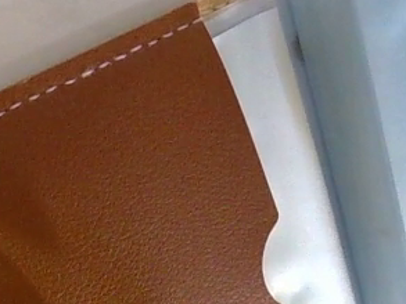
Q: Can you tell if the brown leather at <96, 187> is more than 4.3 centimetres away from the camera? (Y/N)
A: Y
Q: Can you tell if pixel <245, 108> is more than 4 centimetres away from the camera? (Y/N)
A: Y
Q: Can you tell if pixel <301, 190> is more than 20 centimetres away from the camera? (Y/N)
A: N
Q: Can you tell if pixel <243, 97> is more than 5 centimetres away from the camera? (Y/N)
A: Y
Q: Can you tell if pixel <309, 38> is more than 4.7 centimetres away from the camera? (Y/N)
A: Y
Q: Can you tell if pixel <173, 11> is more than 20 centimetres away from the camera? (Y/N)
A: N
